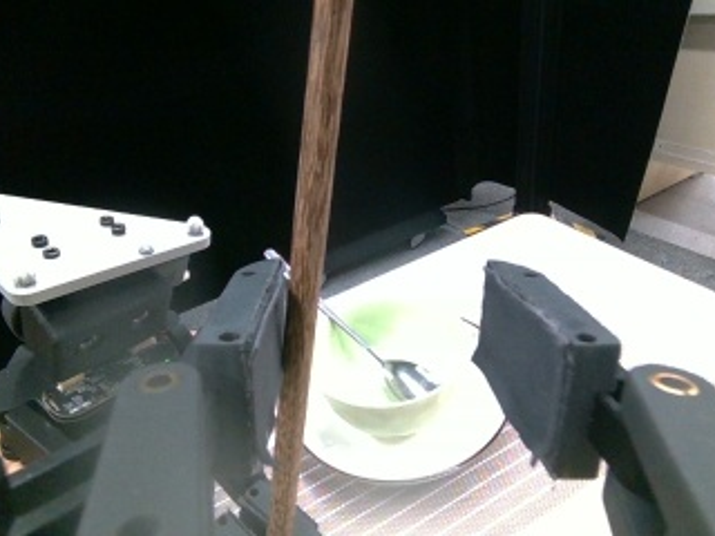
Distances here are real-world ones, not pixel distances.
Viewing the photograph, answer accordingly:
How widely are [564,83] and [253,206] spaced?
96.5cm

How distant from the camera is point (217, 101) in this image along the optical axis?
1228 mm

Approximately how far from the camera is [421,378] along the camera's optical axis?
1.254 feet

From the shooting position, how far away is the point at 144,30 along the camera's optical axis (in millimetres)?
1077

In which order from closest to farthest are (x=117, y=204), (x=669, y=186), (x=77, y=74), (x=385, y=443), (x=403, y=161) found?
(x=385, y=443) → (x=77, y=74) → (x=117, y=204) → (x=403, y=161) → (x=669, y=186)

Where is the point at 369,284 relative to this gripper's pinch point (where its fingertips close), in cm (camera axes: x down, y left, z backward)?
(1.3, -0.9, -44.5)

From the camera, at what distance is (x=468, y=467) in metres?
0.352

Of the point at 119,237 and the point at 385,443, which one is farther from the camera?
the point at 385,443

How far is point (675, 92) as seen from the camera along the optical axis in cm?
147.3

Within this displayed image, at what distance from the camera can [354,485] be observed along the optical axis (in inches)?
13.90

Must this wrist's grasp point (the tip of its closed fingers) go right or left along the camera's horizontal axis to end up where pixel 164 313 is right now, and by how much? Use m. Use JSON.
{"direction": "left", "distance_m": 0.073}

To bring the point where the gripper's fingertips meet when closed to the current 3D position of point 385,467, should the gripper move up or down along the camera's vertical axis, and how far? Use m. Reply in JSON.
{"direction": "down", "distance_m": 0.140}

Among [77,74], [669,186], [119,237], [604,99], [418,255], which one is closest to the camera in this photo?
[119,237]

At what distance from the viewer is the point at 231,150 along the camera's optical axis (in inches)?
51.28

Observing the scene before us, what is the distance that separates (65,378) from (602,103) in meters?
1.481

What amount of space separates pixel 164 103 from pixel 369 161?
2.108 ft

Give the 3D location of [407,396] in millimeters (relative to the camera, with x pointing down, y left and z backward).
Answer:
(98, -38, -373)

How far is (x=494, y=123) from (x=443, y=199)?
1.015ft

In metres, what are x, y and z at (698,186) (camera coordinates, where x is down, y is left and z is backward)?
(-0.315, -1.310, -1.901)

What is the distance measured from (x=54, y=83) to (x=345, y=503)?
43.81 inches

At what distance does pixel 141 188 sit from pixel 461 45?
105.7 cm

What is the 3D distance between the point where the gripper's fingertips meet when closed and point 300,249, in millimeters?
29

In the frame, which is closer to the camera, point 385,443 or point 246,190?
point 385,443

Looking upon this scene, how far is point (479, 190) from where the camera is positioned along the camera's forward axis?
1.877m

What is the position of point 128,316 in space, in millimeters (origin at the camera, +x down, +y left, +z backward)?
(15, 73, -152)

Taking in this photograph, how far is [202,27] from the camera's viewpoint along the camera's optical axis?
113.6 cm

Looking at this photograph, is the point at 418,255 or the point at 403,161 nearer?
the point at 403,161
